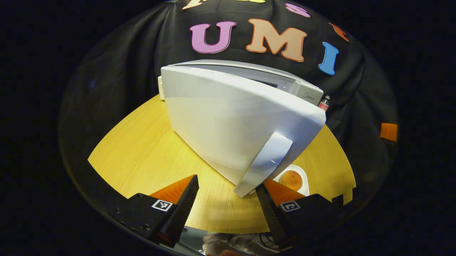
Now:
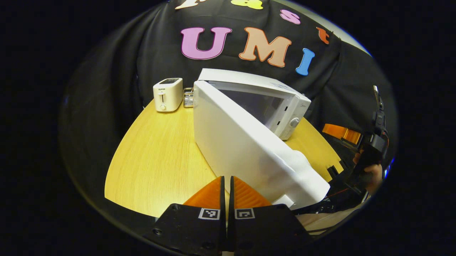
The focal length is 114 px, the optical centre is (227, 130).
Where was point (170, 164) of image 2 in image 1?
[140, 146]
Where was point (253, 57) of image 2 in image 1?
[263, 48]
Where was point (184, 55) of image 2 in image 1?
[194, 50]
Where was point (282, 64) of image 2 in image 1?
[300, 59]
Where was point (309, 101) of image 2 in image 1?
[317, 91]
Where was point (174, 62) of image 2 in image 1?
[187, 57]
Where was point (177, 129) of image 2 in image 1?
[167, 118]
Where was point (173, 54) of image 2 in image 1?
[185, 50]
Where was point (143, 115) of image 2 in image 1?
[149, 101]
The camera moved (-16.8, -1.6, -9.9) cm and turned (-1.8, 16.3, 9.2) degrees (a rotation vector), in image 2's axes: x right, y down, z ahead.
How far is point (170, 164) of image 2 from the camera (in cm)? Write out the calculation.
In image 1: (140, 146)
Lens distortion: too large to triangulate
Estimated depth ≈ 30.3 cm
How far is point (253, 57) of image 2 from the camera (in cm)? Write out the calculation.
In image 1: (263, 48)
Lens distortion: too large to triangulate
Estimated depth ≈ 55.3 cm
